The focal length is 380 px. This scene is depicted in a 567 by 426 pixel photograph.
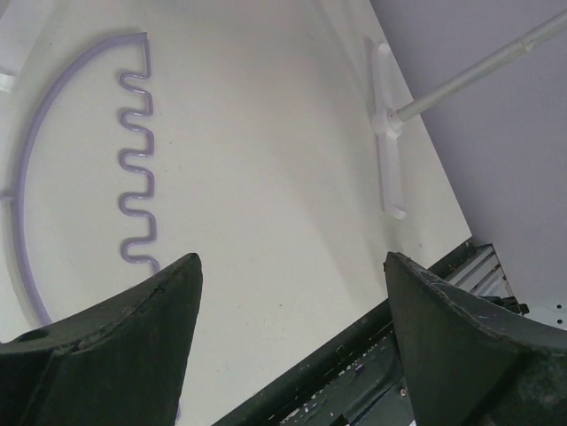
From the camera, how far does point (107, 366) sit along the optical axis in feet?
0.251

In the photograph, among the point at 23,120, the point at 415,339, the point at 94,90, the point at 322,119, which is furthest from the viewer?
the point at 322,119

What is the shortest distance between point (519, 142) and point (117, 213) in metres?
0.730

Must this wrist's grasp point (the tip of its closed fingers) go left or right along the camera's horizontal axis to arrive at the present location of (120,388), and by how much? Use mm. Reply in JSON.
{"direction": "left", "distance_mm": 39}

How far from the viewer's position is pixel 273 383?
0.422 metres

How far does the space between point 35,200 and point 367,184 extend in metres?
0.454

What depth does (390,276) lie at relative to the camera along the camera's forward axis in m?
0.143

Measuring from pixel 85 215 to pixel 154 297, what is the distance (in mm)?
298

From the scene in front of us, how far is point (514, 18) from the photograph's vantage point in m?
0.686

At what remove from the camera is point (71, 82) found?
386 mm

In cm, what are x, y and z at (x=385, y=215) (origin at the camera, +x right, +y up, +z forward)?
(17.0, -0.4, 62.7)

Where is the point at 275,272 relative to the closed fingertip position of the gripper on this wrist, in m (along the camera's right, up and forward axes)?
(-0.013, -0.053, 0.315)

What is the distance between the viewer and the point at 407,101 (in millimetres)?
786

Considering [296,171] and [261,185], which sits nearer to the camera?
[261,185]

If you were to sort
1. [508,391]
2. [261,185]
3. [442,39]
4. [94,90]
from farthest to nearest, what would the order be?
[442,39] → [261,185] → [94,90] → [508,391]

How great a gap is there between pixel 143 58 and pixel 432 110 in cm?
62.9

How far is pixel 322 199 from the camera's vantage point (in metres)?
0.548

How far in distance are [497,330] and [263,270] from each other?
390 millimetres

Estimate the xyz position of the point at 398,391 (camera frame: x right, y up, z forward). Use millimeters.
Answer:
(159, -247, 517)

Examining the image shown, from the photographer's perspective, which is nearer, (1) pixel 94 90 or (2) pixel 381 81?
(1) pixel 94 90

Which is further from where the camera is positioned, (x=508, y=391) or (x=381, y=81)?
(x=381, y=81)

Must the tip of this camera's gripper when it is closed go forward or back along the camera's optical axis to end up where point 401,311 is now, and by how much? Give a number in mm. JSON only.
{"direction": "back", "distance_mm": 23}

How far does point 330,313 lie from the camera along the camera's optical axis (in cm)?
49.7

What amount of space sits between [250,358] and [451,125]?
666 millimetres

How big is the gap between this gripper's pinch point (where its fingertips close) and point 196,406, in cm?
28.6

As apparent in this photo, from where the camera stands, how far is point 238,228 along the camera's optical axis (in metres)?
0.451

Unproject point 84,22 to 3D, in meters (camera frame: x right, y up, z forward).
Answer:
(-0.213, 0.204, 0.414)
